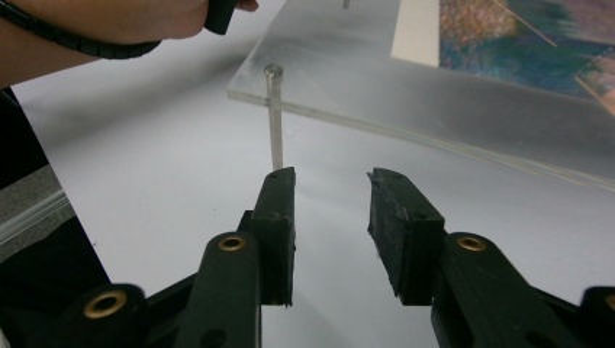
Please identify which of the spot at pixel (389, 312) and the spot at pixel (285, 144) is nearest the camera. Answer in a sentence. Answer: The nearer one is the spot at pixel (389, 312).
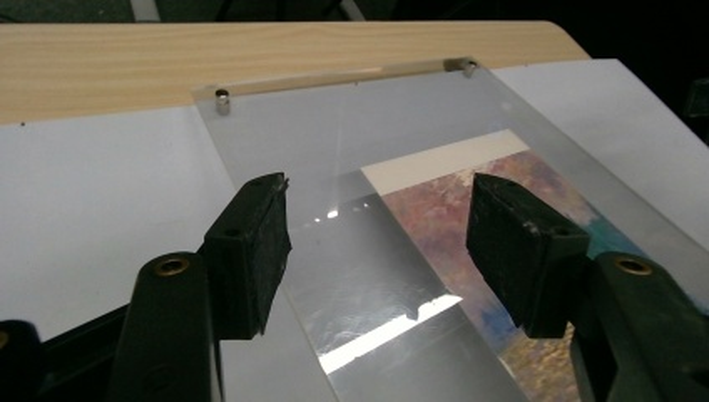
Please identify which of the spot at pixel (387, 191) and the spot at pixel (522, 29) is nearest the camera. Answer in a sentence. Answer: The nearer one is the spot at pixel (387, 191).
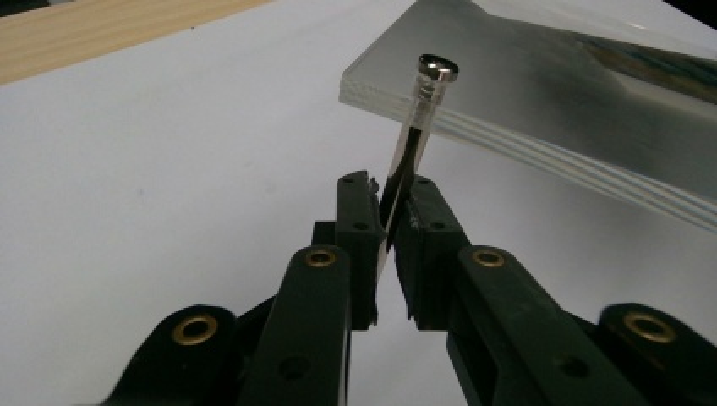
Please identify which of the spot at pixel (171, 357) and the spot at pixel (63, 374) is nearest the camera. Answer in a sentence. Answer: The nearer one is the spot at pixel (171, 357).
